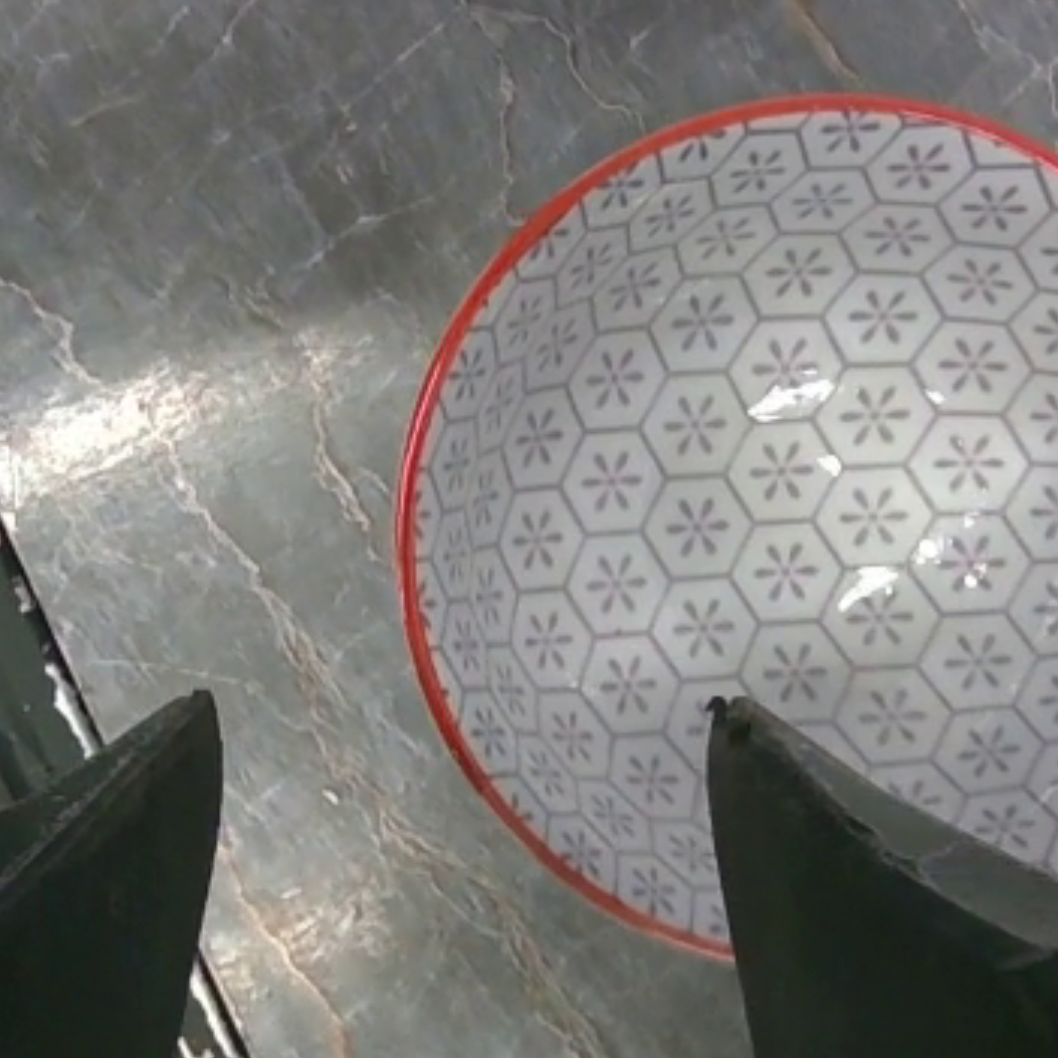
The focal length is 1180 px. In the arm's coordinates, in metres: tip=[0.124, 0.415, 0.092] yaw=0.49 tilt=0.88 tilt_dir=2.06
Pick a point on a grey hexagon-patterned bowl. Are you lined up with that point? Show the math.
Grey hexagon-patterned bowl: pixel (833, 417)
Going straight down, the gripper lands at: (462, 731)
Gap right in the image ≈ 0.063 m
Gap up in the image ≈ 0.047 m
Image right, in the arm's axes = (cos(yaw), sin(yaw)) = (cos(0.49), sin(0.49)) = (0.882, 0.471)
Image up, in the arm's axes = (-sin(yaw), cos(yaw)) = (-0.471, 0.882)
Move = gap right · image right + gap up · image up = 0.063 · (0.882, 0.471) + 0.047 · (-0.471, 0.882) = (0.033, 0.071) m
Target = tip + move = (0.124, 0.415) + (0.033, 0.071) = (0.157, 0.486) m
Length of the move = √(0.033² + 0.071²) = 0.078 m
Lined up (within 0.02 m)? 0.078 ≥ 0.02, so no
